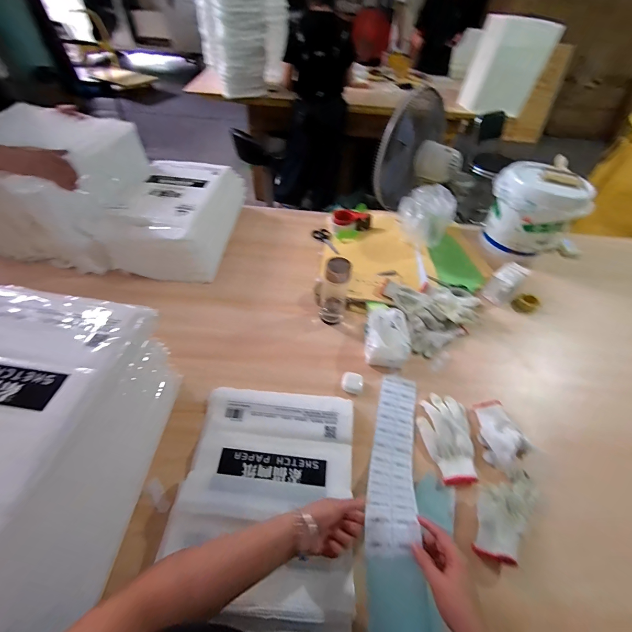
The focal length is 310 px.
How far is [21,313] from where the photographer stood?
0.476m

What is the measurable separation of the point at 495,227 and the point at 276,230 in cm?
76.6

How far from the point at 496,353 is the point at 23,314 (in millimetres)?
980

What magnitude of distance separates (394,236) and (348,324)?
0.411 m

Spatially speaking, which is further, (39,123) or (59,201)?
(39,123)

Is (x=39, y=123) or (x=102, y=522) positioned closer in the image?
(x=102, y=522)

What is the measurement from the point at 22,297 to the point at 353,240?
34.05 inches

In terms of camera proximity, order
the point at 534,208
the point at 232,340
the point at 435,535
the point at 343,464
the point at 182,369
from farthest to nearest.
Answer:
the point at 534,208
the point at 232,340
the point at 182,369
the point at 343,464
the point at 435,535

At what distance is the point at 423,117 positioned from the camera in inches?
43.93

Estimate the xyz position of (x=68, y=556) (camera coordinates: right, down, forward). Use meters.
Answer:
(-0.323, 0.316, 0.401)

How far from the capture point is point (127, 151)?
1.003 meters

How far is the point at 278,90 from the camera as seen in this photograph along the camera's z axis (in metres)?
2.022

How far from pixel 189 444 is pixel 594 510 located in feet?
2.863

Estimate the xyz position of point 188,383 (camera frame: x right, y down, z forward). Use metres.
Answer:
(-0.287, 0.154, 0.688)

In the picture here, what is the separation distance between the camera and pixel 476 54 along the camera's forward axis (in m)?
2.034

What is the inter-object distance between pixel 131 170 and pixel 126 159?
3.8 cm

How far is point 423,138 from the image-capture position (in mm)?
1154

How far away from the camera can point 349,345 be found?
0.802 m

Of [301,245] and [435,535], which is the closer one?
[435,535]

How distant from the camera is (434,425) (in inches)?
25.62

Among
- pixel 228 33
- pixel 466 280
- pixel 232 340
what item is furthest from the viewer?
pixel 228 33

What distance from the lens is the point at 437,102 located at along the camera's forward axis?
1112 mm

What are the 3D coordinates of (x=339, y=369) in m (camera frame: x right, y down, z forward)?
(0.058, 0.130, 0.747)
